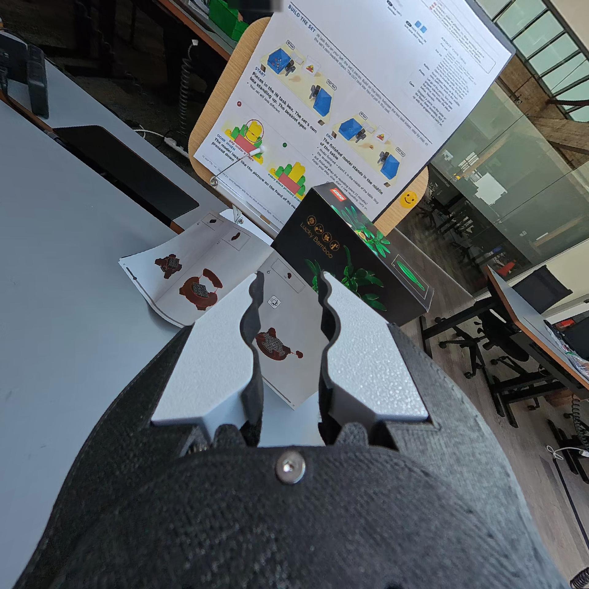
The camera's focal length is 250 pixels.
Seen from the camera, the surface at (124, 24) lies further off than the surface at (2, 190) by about 2.1 m.
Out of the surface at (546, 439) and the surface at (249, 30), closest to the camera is the surface at (249, 30).
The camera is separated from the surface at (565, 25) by 2.4 m.
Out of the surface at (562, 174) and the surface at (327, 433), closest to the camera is the surface at (327, 433).
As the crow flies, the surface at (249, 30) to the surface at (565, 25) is 4.0 m.
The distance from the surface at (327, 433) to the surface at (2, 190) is 0.6 m.
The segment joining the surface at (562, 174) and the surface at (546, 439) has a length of 3.1 m.
